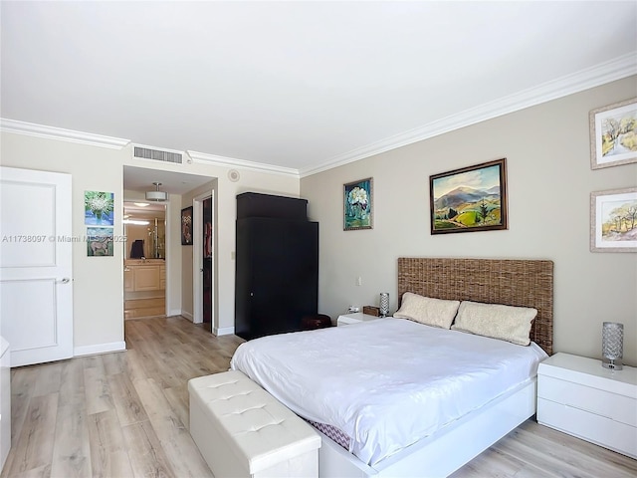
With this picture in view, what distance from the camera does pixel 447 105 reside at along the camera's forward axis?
3191 millimetres

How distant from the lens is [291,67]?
8.18 feet

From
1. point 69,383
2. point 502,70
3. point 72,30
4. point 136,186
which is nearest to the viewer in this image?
point 72,30

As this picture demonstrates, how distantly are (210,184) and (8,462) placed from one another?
3934 millimetres

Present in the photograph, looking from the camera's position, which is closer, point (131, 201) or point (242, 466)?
point (242, 466)

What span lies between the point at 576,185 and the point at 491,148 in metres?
0.81

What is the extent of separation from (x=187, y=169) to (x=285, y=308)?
2377 millimetres

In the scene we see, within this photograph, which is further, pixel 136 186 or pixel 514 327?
pixel 136 186

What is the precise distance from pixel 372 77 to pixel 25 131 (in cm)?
373

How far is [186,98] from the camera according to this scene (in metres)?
3.00

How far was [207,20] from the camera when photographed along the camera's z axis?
1.99m

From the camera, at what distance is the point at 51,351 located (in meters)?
3.74

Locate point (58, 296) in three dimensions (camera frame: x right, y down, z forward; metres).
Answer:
(-2.88, 0.63, 3.77)

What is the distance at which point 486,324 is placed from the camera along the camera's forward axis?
291cm

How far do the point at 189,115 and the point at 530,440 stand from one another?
3896mm

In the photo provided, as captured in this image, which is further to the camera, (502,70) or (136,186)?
(136,186)

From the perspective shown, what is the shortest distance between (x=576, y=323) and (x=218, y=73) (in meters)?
3.38

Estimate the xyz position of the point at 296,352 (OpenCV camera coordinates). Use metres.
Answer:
(-0.16, 0.80, 2.40)

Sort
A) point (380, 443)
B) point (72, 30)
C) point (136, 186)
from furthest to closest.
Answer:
point (136, 186) > point (72, 30) > point (380, 443)

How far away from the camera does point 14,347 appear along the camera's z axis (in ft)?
11.7

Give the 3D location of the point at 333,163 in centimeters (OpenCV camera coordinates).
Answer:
(23, -111, 505)

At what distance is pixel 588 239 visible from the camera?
8.56 ft

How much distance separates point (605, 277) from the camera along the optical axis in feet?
8.27
